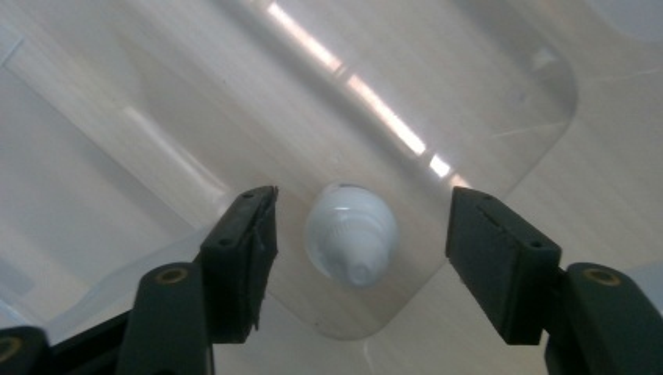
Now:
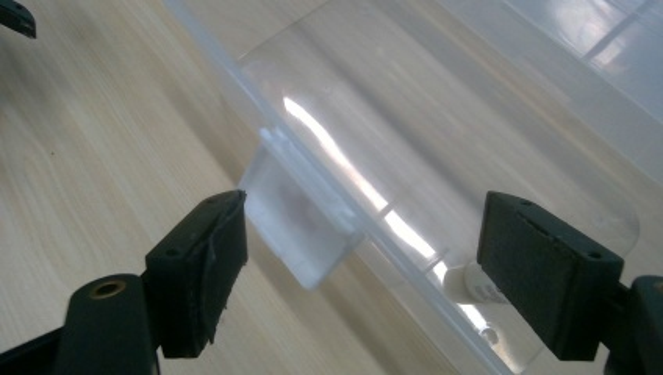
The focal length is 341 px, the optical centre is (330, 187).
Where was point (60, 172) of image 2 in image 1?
out of view
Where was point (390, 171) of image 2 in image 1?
[197, 65]
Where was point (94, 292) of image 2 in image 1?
on the gripper
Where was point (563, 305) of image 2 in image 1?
on the gripper
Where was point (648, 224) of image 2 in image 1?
[592, 98]
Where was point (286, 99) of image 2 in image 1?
out of view
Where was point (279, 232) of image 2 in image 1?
out of view
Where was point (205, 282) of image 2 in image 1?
on the gripper
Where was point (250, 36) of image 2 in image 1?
out of view
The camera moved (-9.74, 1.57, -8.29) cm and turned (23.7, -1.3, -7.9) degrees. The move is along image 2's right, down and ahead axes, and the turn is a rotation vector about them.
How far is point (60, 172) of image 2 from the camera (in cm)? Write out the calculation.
Same point in image 1: out of view, so can't triangulate
Estimated depth ≈ 25.0 cm
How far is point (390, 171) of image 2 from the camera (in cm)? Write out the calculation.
Same point in image 1: (197, 65)
Lens distortion: small
Without the rotation = (197, 65) rotated by (-23.7, 1.3, 7.9) degrees = (222, 196)
Disparity in x = 222 − 390 = -168 px
Pixels from centre = 222 − 330 = -108 px
Depth = (focal length × move right − pixels from centre × move ahead) ÷ disparity = (341 × (-9.74) − (-108) × (-8.29)) ÷ (-168) = (-3321.34 − 895.32) ÷ (-168) = -4216.66 ÷ (-168) = 25.1 cm
